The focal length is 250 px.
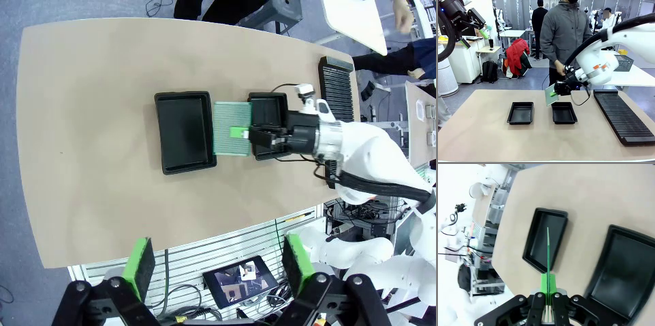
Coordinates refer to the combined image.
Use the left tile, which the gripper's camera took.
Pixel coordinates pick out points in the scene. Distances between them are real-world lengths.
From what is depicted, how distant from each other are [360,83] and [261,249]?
8.265 feet

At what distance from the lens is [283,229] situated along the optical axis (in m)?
0.957

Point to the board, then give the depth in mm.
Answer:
[230, 114], 524 mm

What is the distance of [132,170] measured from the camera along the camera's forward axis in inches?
21.75

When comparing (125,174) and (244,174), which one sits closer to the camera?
(125,174)

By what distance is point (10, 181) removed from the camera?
105.5cm

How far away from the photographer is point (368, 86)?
8.156ft

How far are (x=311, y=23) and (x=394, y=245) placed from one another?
2091 mm

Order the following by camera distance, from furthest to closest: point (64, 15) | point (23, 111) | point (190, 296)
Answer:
point (64, 15) → point (190, 296) → point (23, 111)

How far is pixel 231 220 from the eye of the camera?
2.245 feet

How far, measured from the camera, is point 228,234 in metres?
0.842

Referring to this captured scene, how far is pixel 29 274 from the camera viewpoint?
1114mm

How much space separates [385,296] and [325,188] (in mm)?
1563

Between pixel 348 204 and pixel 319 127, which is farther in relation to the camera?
pixel 348 204

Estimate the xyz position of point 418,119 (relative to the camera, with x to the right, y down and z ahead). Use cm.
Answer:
(140.7, -32.7, 130.1)

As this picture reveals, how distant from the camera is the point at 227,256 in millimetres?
850

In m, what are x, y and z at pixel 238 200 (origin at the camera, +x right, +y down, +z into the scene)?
(0.055, 0.096, 0.688)

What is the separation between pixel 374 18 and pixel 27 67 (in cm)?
163.3
